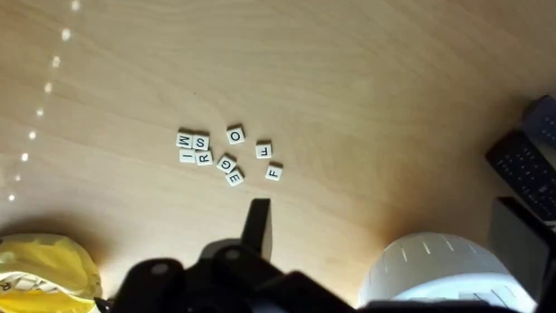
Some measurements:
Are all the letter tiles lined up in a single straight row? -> No, they are scattered in a loose group.
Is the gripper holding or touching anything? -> No, the gripper does not appear to be holding or touching anything.
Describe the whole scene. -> Several small white tiles with black letters lie loosely grouped on a light wooden surface, with black gripper parts at the bottom of the view. A yellow bag-like item is at the lower left, a rounded white object is at the lower right, and dark objects, one with rows of buttons, are at the right edge. A line of bright light spots reflects off the surface on the left.
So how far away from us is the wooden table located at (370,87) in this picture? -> about 18.7 inches
